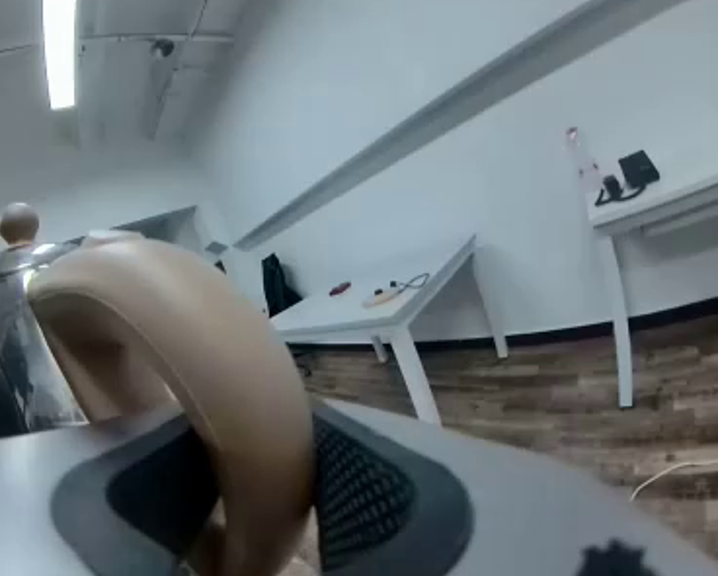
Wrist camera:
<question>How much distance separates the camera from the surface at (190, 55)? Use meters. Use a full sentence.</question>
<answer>From the viewpoint of this photo, the surface at (190, 55) is 1.79m away.</answer>
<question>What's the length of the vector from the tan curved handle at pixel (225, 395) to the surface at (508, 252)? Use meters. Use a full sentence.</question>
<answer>The direct distance between the tan curved handle at pixel (225, 395) and the surface at (508, 252) works out to 1.80m.</answer>
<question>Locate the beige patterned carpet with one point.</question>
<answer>This photo doesn't show any beige patterned carpet.</answer>
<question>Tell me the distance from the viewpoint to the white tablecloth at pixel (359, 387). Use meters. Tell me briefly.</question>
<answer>I can't spot any white tablecloth.</answer>
